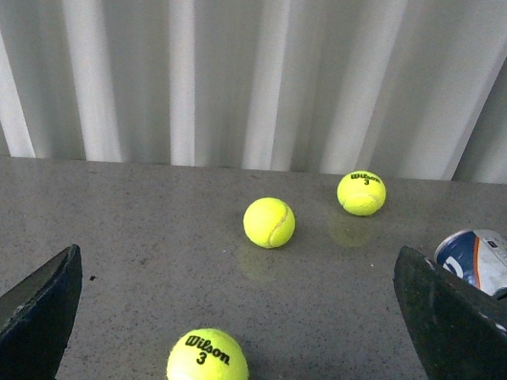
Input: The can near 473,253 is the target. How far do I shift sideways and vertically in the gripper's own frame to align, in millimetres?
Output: right by 253; down by 171
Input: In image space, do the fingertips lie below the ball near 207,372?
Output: No.
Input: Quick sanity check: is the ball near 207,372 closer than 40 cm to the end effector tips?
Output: Yes.
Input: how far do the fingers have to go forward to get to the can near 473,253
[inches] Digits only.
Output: 8
